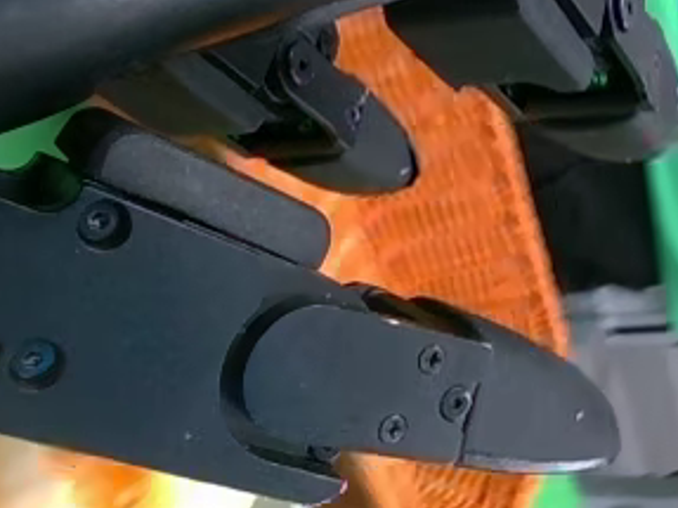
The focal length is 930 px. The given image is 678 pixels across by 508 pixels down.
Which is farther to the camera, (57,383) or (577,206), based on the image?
(577,206)

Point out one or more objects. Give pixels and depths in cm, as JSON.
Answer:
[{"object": "basket", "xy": [466, 225], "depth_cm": 47.3}]

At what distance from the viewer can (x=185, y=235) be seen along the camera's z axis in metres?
0.094

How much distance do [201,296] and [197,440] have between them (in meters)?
0.014

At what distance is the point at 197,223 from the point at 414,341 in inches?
1.06

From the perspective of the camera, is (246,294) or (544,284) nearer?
(246,294)

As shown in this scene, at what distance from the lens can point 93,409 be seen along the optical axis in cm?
8.9

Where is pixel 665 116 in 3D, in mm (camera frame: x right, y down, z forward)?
(51, -22, 140)

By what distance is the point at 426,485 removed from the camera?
1.437 ft

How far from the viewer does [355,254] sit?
469 mm

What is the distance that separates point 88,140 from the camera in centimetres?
9.2

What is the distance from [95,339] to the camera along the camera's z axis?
8.9 cm

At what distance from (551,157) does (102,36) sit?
2.995 feet

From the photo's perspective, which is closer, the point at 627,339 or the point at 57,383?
the point at 57,383

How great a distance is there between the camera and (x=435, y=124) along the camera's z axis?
449mm

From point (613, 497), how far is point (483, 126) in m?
0.966

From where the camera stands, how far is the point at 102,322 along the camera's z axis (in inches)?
3.53

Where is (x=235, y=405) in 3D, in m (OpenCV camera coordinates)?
(-0.010, 0.015, 0.096)
